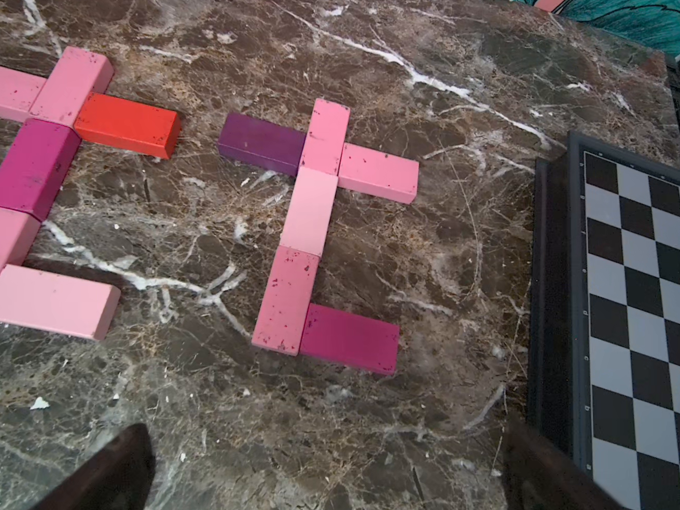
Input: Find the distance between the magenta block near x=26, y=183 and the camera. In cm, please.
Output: 21.6 cm
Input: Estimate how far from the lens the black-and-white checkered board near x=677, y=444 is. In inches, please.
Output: 8.2 in
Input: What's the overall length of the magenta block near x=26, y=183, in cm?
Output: 5.9 cm
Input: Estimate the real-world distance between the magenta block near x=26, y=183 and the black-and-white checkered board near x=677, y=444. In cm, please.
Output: 42.1 cm
